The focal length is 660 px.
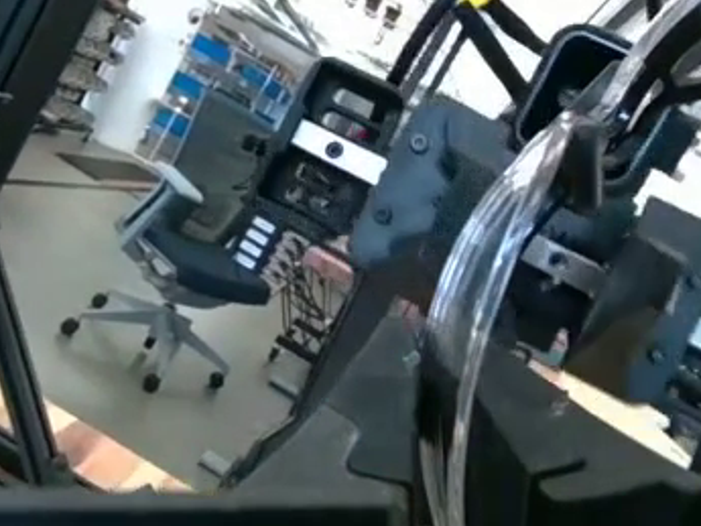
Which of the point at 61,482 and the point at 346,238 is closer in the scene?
the point at 346,238

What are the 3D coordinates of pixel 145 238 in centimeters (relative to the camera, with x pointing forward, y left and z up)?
(257.1, 80.1, 9.8)

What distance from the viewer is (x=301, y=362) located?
141.41 inches

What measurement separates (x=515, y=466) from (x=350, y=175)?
164 mm

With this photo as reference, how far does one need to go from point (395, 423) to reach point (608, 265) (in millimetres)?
162

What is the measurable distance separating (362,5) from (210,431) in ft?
11.185

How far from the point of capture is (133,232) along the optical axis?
8.410 ft

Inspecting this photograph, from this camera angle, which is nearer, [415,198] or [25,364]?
[415,198]

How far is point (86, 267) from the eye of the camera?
131.55 inches

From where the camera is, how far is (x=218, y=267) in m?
2.594

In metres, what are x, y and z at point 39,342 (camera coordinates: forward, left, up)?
(2.416, 1.138, -0.288)

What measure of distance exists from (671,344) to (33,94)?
12.323ft

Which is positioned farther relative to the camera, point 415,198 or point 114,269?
point 114,269

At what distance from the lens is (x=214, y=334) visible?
3.420 m

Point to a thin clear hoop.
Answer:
[517, 246]

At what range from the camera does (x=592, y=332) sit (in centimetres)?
19.7

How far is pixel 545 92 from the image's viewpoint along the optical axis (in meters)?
0.226

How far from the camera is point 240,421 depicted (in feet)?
8.800
